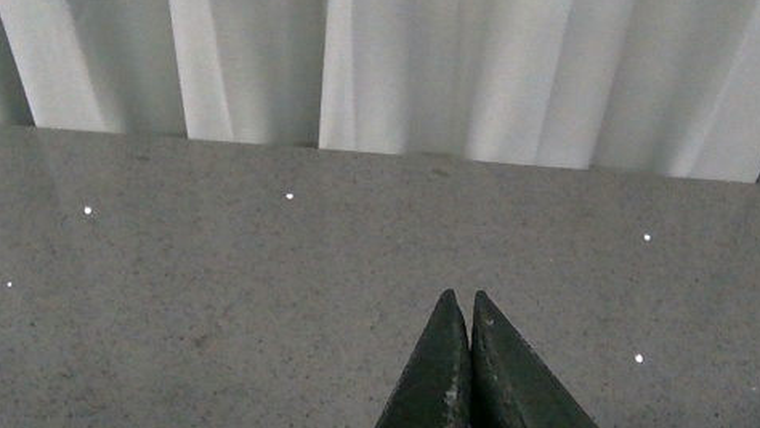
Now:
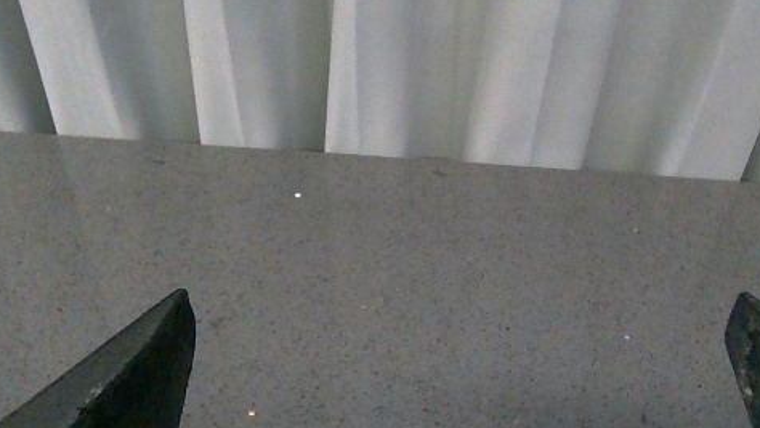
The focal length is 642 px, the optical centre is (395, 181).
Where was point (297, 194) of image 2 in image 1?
[288, 195]
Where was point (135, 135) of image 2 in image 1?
[118, 128]
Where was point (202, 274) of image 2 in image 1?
[186, 285]
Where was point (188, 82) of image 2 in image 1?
[173, 73]
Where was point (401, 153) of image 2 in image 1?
[399, 149]
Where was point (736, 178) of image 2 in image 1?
[752, 180]
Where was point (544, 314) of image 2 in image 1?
[550, 332]
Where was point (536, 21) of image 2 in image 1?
[545, 13]
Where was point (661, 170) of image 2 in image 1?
[673, 171]
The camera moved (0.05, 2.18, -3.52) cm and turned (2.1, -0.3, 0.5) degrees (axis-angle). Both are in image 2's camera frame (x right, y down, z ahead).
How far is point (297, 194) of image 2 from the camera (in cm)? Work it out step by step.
In image 1: (288, 195)
Lens distortion: small
Without the rotation = (288, 195) rotated by (-2.1, 0.3, -0.5) degrees = (292, 219)
Parallax in y = 219 − 194 = 25 px
Pixels from centre = 219 − 181 = 38 px
Depth = (focal length × move down − pixels from centre × move ahead) / parallax = (642 × 2.18 − 38 × (-3.52)) / 25 = (1399.56 − (-133.76)) / 25 = 1533.32 / 25 = 61.3 cm
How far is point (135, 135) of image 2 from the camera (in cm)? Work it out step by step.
In image 1: (118, 128)
Lens distortion: small
Without the rotation = (118, 128) rotated by (-2.1, 0.3, -0.5) degrees = (122, 154)
Parallax in y = 154 − 135 = 19 px
Pixels from centre = 154 − 181 = -27 px
Depth = (focal length × move down − pixels from centre × move ahead) / parallax = (642 × 2.18 − (-27) × (-3.52)) / 19 = (1399.56 − 95.04) / 19 = 1304.52 / 19 = 68.7 cm
